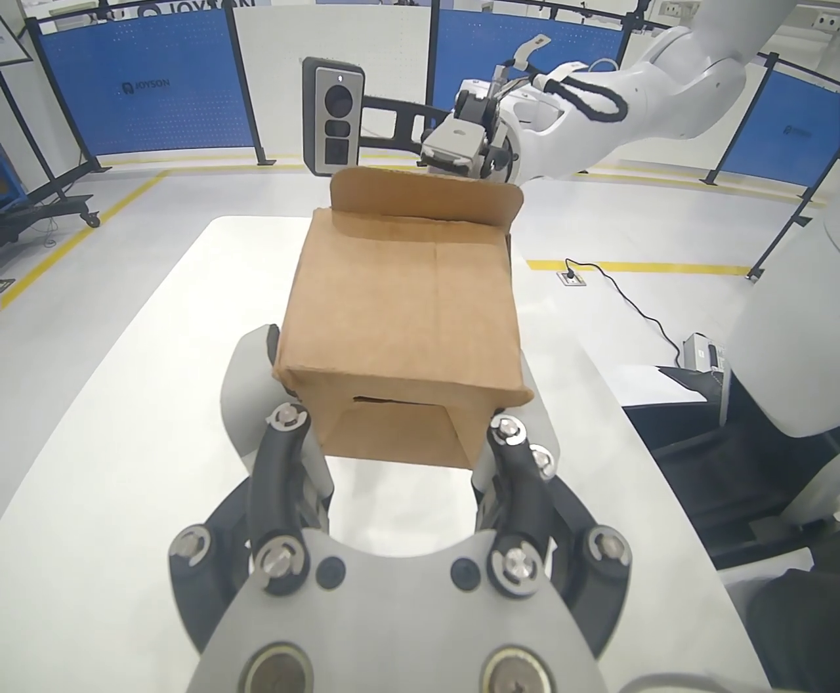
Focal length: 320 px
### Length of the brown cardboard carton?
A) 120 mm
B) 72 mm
A) 120 mm

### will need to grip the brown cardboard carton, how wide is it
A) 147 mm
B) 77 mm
B) 77 mm

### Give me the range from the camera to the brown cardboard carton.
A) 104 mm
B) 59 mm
A) 104 mm

